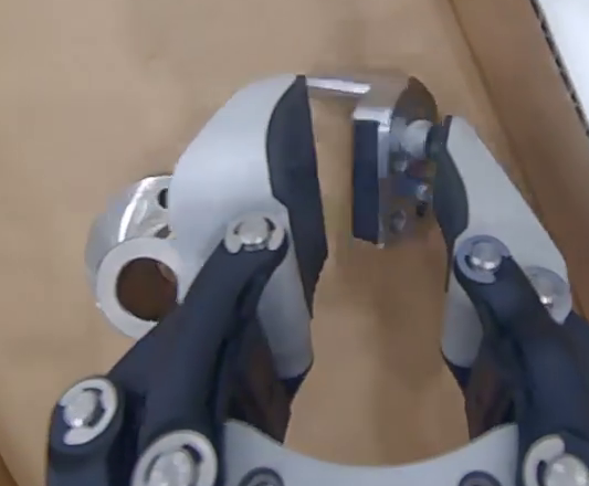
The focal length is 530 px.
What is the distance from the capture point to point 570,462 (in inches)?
2.55

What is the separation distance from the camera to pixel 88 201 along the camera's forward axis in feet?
0.563

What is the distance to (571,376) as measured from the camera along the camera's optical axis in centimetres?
7.5

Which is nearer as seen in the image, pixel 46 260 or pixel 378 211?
pixel 378 211

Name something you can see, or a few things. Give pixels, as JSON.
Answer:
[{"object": "metal bushing", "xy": [140, 275]}]

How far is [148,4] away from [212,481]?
0.127 metres

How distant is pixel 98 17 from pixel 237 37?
1.68 inches

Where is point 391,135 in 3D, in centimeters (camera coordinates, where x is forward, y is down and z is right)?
(12.0, -2.5, 2.3)

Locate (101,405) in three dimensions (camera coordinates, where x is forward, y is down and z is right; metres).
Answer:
(0.083, 0.023, -0.027)

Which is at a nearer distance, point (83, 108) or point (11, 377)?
point (83, 108)

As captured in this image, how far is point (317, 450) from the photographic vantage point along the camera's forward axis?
0.607 feet

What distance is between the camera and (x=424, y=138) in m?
0.121

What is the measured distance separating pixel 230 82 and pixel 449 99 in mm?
63

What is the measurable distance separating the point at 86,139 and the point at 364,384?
0.374 feet

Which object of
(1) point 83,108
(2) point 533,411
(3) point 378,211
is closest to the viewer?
(2) point 533,411

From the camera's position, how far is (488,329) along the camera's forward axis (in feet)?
0.269

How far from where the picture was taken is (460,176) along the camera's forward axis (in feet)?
0.348

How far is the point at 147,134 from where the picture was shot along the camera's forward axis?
0.160m
